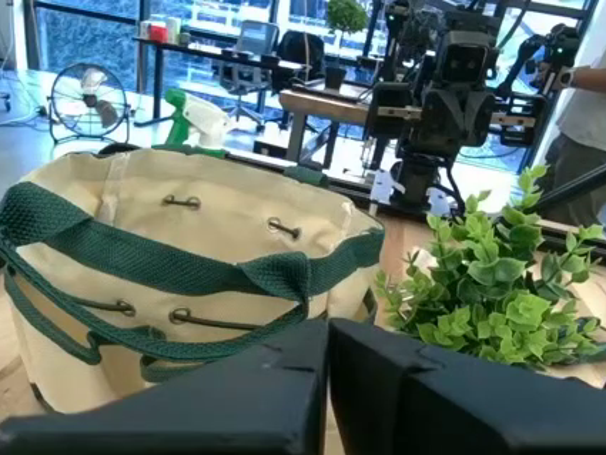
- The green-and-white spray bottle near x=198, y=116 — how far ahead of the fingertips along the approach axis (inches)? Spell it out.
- fourteen inches
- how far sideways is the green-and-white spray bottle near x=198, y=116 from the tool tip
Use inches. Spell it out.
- four inches left
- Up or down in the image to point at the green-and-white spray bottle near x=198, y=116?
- up
